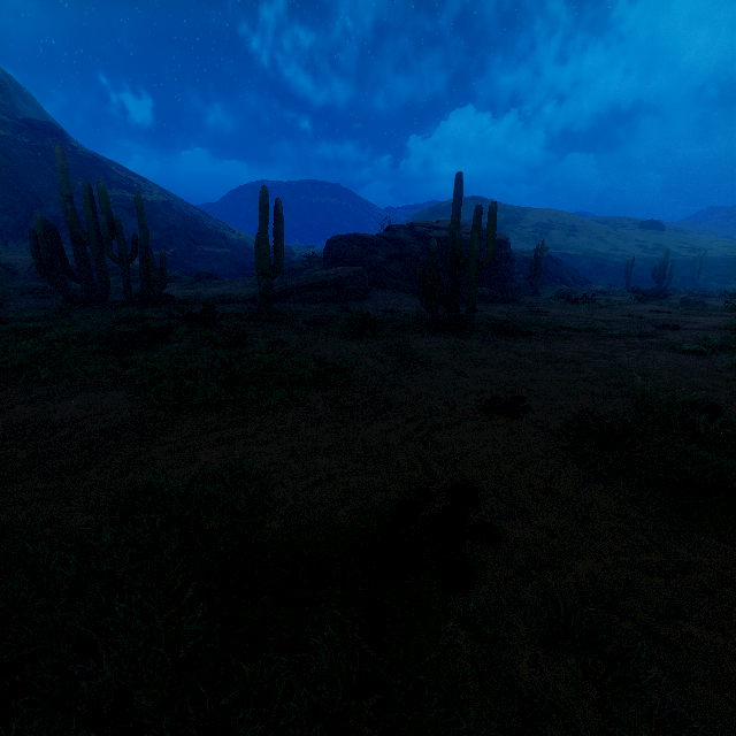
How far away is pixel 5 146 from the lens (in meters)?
39.3

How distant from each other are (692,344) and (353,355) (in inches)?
272

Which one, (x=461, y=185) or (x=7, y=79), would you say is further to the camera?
(x=7, y=79)

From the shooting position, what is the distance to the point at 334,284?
16.8 m

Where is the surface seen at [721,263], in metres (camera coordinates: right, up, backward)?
(51.38, 15.12, -53.47)

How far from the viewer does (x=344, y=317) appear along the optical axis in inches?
422

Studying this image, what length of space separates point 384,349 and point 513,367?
238 cm

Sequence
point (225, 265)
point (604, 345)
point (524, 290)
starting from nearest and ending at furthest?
point (604, 345) → point (524, 290) → point (225, 265)

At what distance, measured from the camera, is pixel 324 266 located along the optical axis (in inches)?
893

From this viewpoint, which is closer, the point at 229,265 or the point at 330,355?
the point at 330,355

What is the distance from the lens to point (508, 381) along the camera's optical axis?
16.6 ft

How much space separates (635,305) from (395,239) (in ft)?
44.5

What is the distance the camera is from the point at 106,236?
12469 mm

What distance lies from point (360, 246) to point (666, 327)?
55.9 ft

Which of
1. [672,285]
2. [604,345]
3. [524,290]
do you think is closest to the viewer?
[604,345]

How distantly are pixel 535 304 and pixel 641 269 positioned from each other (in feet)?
165

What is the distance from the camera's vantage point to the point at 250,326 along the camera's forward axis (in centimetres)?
955

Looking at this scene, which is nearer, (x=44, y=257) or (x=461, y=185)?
(x=461, y=185)

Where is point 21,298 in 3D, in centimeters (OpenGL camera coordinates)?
(-1519, 305, -1612)

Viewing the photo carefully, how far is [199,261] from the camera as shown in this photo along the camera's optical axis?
4194cm

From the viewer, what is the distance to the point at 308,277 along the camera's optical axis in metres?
19.0

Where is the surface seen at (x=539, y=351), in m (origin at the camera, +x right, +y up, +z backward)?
(3.35, 0.32, -7.17)

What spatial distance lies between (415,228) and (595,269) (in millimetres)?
44720
